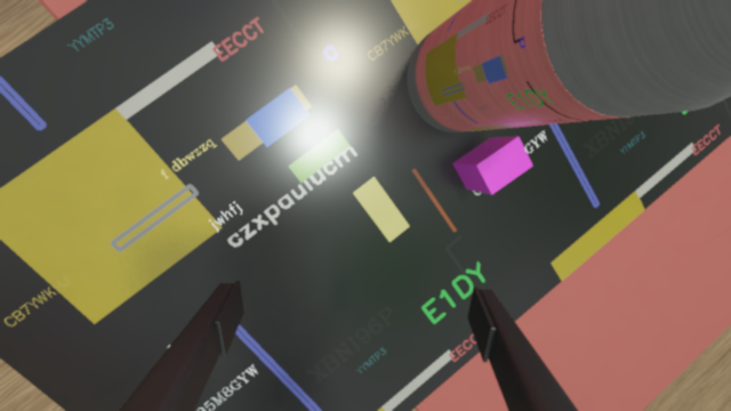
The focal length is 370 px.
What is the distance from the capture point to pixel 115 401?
214mm

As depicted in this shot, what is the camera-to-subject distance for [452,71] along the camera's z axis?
169 mm

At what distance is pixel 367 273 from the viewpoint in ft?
0.781

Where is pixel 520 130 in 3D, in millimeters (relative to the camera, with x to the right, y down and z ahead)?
(104, -50, 248)

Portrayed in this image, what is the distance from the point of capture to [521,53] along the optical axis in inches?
4.84

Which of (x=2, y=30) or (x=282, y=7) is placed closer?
(x=282, y=7)

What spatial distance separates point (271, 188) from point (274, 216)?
1.6 cm

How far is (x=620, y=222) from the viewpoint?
279 mm

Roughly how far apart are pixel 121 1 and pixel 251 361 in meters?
0.211

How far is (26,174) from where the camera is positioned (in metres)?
0.187

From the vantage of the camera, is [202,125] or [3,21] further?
[3,21]

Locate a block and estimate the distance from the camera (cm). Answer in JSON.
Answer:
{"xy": [492, 164], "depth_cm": 21.4}

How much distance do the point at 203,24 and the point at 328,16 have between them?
67 mm

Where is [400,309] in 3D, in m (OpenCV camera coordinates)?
(0.023, 0.070, 0.247)

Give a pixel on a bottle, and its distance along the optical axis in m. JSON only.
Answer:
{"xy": [570, 62], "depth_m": 0.107}

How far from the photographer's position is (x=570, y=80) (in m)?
0.112

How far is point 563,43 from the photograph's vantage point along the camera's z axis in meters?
0.106

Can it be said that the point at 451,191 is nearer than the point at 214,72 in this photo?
No

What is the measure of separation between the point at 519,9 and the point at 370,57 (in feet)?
0.365
